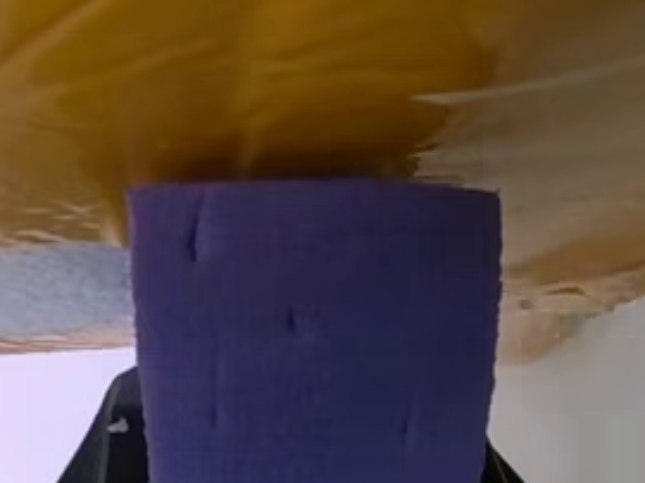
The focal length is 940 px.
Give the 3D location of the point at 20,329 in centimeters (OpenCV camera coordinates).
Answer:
(-3.2, 0.9, 9.7)

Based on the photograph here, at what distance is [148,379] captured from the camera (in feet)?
0.190

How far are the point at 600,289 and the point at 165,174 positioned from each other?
54 mm

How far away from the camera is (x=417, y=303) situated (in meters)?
0.059

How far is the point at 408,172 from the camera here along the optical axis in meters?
0.063

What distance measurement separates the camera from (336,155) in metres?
0.061

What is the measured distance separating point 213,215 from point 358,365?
1.3 cm

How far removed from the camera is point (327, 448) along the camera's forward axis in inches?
2.37

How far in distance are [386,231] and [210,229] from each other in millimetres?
11

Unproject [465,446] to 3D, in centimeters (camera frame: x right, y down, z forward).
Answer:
(0.9, 1.3, 6.2)

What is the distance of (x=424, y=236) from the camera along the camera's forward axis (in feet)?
0.194

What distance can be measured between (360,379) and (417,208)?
0.44 inches

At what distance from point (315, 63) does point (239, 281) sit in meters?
0.014

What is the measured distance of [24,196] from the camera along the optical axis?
0.215 feet

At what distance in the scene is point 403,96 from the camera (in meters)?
0.058

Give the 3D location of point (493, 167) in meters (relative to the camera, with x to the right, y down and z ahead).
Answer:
(0.011, -0.005, 0.065)

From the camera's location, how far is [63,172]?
63 millimetres
